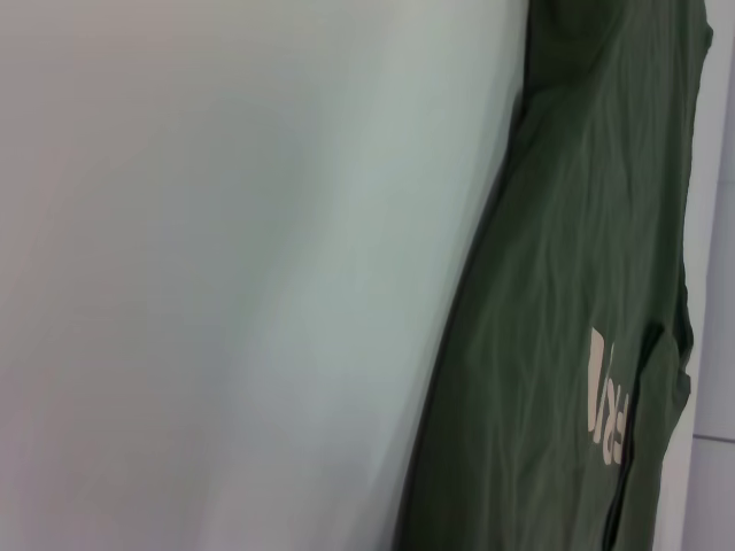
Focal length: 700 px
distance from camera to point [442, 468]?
About 7.4 inches.
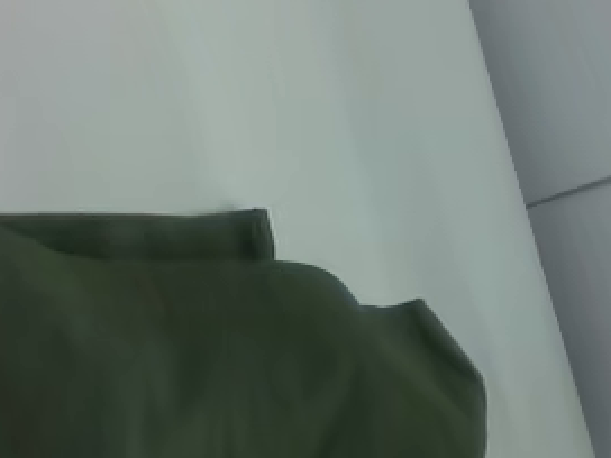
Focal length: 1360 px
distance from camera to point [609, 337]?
About 34.8 inches.
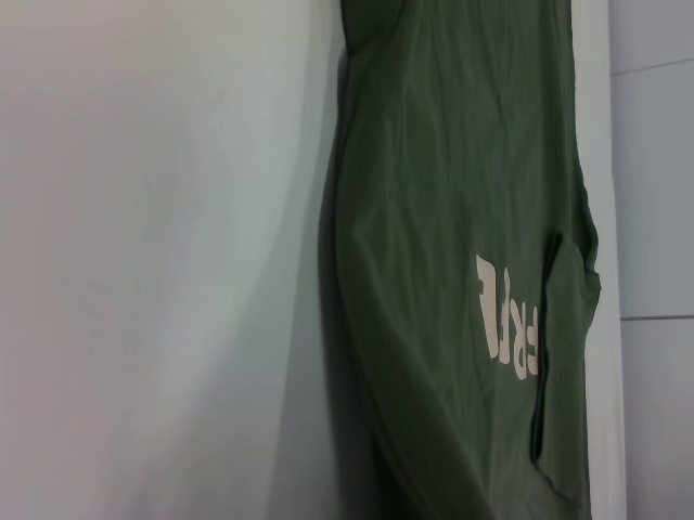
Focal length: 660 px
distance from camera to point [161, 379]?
About 5.6 inches.
